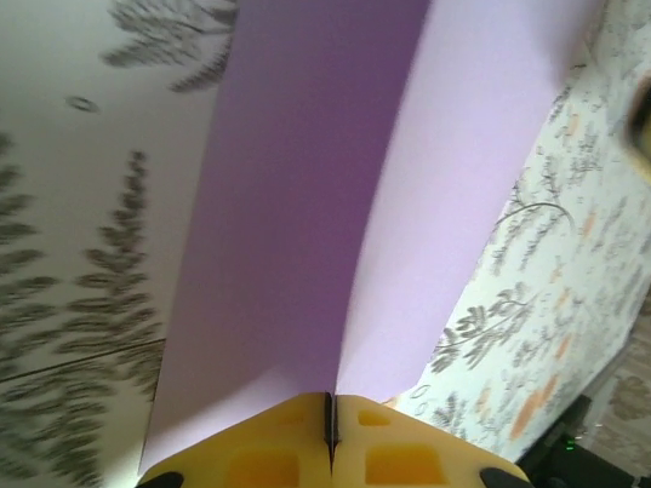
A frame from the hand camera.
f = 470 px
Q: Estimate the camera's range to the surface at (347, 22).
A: It's roughly 0.084 m from the lens.
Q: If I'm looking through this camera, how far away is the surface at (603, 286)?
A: 0.357 m from the camera.
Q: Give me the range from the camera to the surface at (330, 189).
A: About 0.096 m from the camera.
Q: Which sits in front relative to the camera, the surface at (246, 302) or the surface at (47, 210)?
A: The surface at (47, 210), I think.
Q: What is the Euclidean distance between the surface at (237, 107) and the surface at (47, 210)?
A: Straight line: 0.032 m.
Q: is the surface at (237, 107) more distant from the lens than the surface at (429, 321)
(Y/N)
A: N
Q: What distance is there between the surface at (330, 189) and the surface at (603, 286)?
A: It's about 0.338 m.
